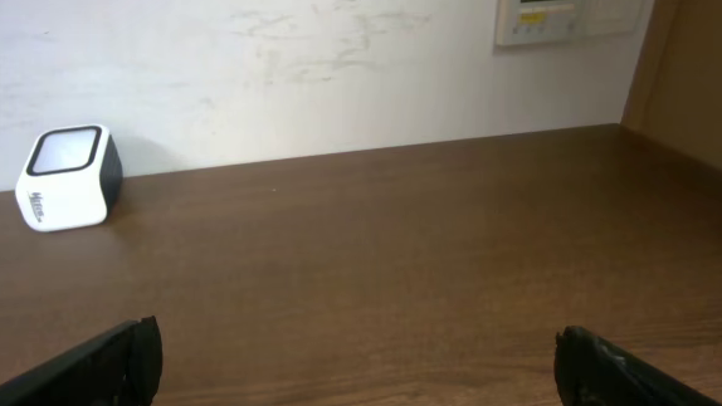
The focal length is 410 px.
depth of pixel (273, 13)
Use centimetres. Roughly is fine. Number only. 52
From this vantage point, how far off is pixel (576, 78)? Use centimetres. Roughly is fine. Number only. 64
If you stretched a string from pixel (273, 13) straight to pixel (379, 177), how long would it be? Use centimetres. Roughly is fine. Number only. 25
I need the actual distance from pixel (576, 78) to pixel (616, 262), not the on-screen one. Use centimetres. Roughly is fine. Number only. 37
